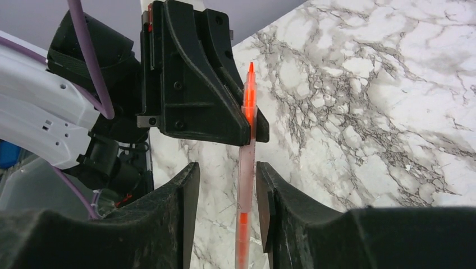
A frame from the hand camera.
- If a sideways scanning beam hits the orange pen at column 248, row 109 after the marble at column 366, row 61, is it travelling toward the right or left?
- left
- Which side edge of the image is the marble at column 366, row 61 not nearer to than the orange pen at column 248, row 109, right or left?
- left
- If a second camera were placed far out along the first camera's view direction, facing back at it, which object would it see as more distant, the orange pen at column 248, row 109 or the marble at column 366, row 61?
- the orange pen
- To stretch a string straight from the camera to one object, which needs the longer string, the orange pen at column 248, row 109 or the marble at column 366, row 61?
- the marble
